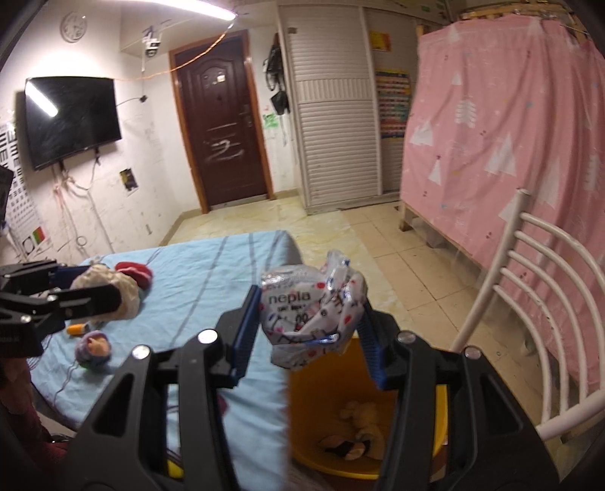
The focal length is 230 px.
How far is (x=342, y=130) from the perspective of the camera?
183.7cm

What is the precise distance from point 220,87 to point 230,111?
0.324 m

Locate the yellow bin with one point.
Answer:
(439, 427)

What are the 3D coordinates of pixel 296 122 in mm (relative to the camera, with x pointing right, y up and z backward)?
(-85, 953, -1751)

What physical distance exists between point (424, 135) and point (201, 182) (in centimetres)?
231.5

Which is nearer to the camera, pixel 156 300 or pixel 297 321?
pixel 297 321

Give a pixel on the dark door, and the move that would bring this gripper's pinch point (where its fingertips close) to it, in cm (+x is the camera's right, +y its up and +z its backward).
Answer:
(223,132), offset (-91.7, 120.4, -214.3)

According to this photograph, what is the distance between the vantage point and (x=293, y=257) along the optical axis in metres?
0.381

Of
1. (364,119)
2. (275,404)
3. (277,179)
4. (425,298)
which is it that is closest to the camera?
(275,404)

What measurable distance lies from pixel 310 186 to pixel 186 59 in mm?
2026

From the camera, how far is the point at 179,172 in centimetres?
232.1

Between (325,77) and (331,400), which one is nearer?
(331,400)

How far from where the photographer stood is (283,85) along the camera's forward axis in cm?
164.6

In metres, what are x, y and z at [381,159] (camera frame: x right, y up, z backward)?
(0.698, 0.737, -2.014)

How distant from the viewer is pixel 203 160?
236.5 cm

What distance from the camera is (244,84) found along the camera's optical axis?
204.3 cm

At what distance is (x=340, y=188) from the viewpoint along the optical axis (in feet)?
6.916

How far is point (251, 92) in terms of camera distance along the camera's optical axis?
80.47 inches

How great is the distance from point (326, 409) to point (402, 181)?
154.4 centimetres
